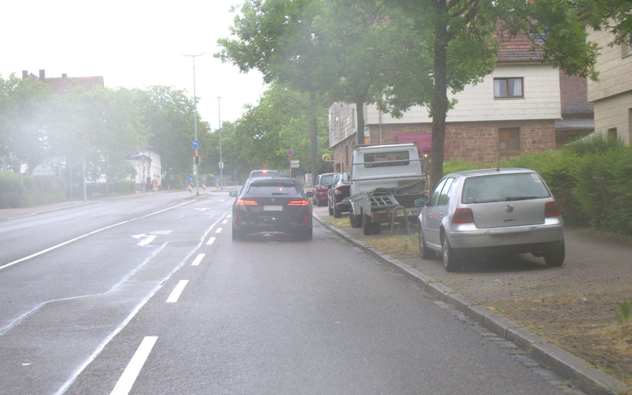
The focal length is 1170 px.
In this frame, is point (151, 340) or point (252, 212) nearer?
point (151, 340)

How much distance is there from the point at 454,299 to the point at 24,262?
9588 millimetres

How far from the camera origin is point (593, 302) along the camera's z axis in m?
12.5

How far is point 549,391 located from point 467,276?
804 cm

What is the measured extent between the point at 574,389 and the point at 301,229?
1925cm

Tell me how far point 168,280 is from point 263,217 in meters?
9.48

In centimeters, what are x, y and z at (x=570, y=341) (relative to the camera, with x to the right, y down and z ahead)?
(220, 123, 1014)

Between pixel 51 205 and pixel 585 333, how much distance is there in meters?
63.0

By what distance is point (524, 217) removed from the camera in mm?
16313

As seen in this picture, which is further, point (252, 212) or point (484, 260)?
point (252, 212)

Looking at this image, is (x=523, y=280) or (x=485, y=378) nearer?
(x=485, y=378)

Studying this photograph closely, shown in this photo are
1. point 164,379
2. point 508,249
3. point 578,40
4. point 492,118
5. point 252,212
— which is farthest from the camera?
point 492,118

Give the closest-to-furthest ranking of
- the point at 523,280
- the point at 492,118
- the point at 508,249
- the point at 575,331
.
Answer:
the point at 575,331 → the point at 523,280 → the point at 508,249 → the point at 492,118

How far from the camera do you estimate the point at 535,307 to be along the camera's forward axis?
40.8ft

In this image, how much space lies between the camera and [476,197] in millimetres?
16549

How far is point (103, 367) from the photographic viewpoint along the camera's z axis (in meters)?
9.12

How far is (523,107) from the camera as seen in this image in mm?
58971

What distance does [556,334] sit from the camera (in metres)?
10.6

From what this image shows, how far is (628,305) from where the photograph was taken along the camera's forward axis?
12.2 metres

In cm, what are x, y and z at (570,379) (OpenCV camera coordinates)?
(193, 137, 890)

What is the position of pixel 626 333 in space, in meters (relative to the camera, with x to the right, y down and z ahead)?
(2.70, 1.17, 10.19)

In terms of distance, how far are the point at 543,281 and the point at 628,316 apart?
3806 mm

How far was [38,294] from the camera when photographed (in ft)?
49.8
